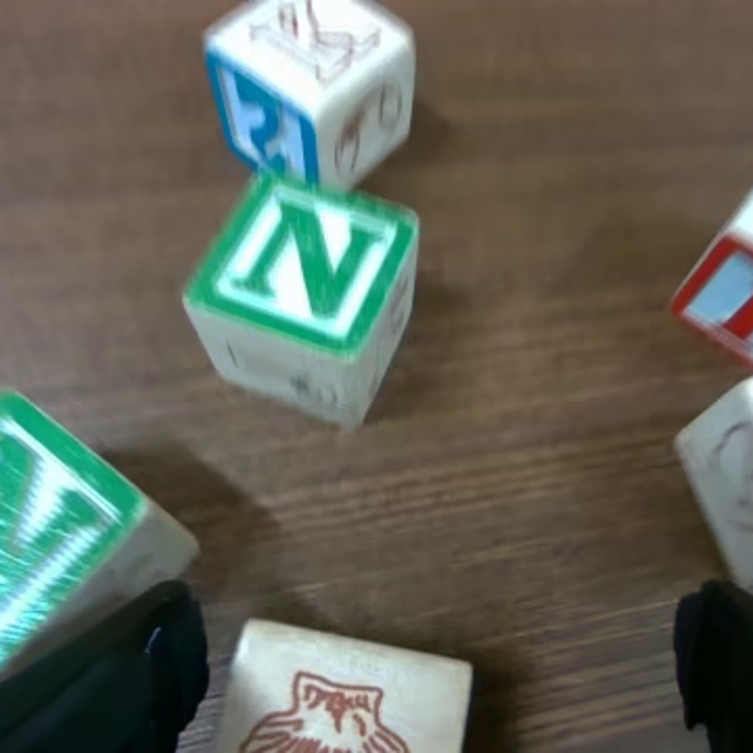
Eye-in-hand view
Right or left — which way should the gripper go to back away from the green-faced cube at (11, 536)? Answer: right
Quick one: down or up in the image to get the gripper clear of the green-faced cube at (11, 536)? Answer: down
